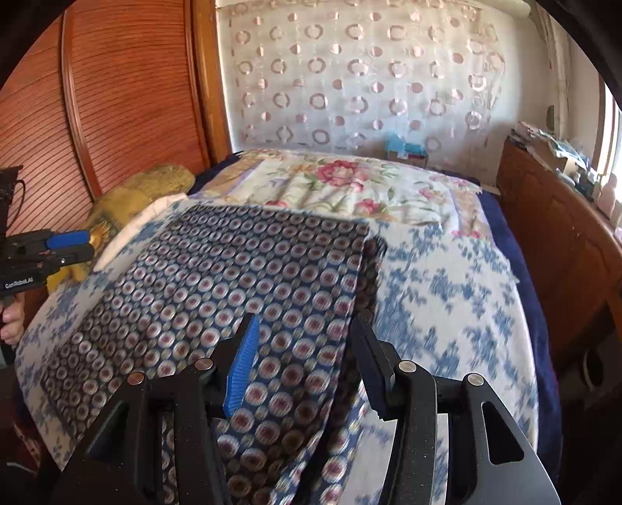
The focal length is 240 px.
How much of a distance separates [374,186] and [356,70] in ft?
3.738

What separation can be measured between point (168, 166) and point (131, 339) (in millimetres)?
363

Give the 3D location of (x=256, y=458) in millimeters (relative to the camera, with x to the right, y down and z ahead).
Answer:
(-31, 129, 111)

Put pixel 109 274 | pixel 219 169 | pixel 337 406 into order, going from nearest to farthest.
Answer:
pixel 337 406
pixel 109 274
pixel 219 169

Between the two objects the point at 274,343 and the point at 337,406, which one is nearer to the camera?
the point at 337,406

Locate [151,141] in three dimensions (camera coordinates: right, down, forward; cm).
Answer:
(-66.6, -50.5, 79.6)

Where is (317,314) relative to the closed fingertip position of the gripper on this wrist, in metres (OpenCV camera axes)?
(0.010, 0.010, 0.063)

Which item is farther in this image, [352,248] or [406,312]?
[352,248]

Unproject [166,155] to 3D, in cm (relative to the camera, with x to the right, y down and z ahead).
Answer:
(-64.1, -47.2, 90.4)

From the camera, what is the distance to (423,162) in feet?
4.676

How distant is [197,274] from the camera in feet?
0.777

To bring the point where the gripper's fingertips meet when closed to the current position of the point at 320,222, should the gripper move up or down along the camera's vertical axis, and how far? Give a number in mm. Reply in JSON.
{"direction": "up", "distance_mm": 76}

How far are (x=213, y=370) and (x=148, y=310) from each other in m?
0.182

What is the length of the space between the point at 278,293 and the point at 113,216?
303mm

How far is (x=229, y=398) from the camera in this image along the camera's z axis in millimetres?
67

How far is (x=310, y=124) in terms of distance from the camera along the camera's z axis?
5.690 feet

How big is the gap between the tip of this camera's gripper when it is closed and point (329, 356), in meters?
0.052

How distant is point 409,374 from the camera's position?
70mm

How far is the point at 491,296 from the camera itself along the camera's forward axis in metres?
0.202

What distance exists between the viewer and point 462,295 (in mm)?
210

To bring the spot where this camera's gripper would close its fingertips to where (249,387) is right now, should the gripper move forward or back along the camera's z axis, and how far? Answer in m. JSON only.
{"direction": "forward", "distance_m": 0.021}

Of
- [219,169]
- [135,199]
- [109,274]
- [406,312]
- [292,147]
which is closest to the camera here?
[406,312]

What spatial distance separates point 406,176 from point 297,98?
117.9cm

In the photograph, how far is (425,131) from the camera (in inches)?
57.44

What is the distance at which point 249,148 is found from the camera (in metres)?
2.044

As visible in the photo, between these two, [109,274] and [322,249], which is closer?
[322,249]

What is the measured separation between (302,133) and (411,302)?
1930 mm
